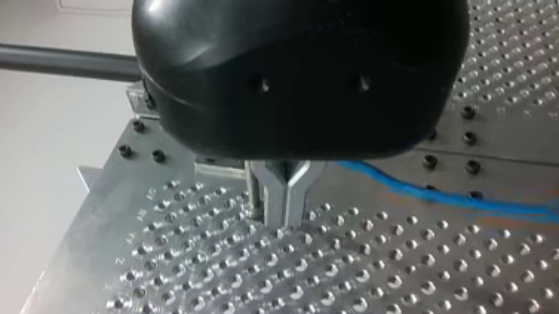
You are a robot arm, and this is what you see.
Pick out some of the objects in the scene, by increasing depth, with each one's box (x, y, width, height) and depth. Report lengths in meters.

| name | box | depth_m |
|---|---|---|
| black screw | [466, 160, 14, 15] | 0.336 |
| black screw | [423, 154, 14, 16] | 0.341 |
| black screw | [463, 132, 14, 13] | 0.354 |
| black screw | [117, 145, 16, 13] | 0.371 |
| black screw | [461, 107, 15, 13] | 0.371 |

